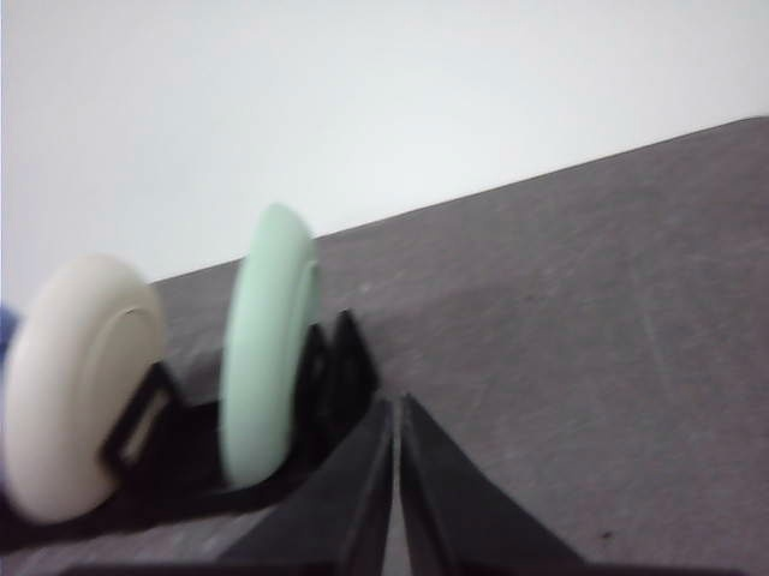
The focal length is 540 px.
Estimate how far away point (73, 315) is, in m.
0.35
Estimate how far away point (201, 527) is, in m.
0.40
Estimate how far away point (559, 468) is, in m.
0.34
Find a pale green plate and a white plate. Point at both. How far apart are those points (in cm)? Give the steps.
Pale green plate: at (273, 305), depth ~ 30.5 cm
White plate: at (87, 342), depth ~ 36.0 cm
Offset in the image plane ~ 13.7 cm
Depth offset = 36.0 - 30.5 = 5.5 cm
Distance = sqrt(offset in the image plane**2 + depth offset**2) = sqrt(13.7**2 + 5.5**2) = 14.8 cm
